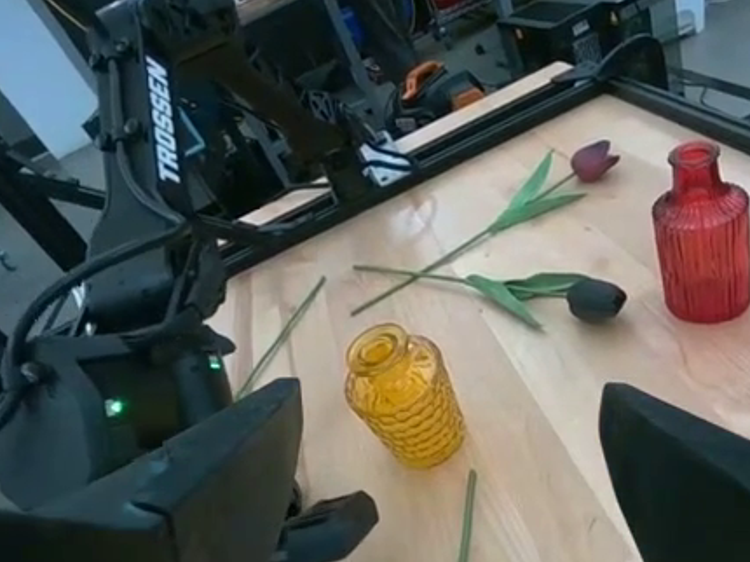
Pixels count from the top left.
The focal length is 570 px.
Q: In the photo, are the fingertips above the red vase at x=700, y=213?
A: Nope
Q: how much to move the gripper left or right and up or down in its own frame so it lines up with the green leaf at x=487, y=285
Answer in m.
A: 0.07 m right and 0.12 m down
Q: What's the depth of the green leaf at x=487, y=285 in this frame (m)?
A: 0.53 m
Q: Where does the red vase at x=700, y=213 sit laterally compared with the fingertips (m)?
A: 0.18 m right
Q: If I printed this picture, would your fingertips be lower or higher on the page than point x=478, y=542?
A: Higher
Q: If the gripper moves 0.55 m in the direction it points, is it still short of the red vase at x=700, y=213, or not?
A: Nope
